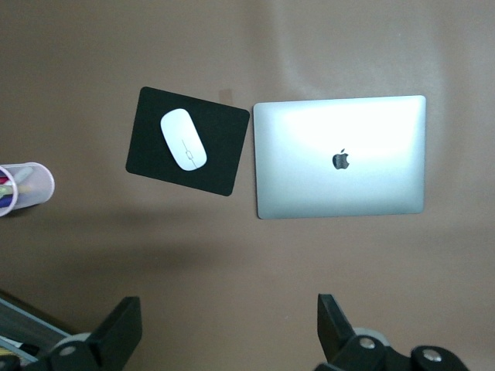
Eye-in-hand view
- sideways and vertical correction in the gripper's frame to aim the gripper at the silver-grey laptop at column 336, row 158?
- right 16.5 cm, then up 8.4 cm
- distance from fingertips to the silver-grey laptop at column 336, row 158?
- 42.7 cm
